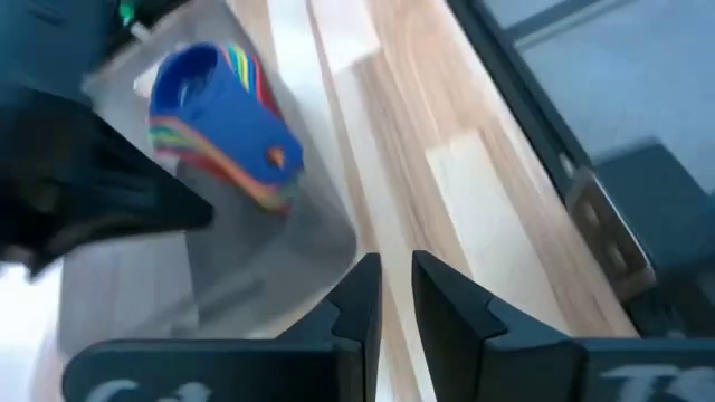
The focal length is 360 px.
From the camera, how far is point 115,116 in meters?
0.39

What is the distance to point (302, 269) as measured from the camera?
0.22 meters

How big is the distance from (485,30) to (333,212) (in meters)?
0.15

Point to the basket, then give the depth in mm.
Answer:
(302, 241), 230 mm

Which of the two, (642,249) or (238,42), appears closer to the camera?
(642,249)

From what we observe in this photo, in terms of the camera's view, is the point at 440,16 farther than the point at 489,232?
Yes

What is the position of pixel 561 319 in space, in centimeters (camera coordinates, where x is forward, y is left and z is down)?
(15.8, -8.8, 5.1)

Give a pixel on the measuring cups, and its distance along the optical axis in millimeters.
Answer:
[218, 117], 192 millimeters

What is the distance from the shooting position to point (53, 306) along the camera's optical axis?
308 millimetres

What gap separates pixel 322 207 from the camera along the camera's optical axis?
0.767ft

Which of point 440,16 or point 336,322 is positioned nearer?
point 336,322

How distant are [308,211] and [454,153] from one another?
98 mm

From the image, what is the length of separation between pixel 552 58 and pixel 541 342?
224 mm

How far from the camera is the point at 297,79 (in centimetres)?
29.2

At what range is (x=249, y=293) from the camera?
0.23 m

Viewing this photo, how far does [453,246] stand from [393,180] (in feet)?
0.18

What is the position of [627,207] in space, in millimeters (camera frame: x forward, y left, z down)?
(118, -88, 1)

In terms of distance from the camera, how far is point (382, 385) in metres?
0.18

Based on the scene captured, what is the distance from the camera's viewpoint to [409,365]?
0.18 m
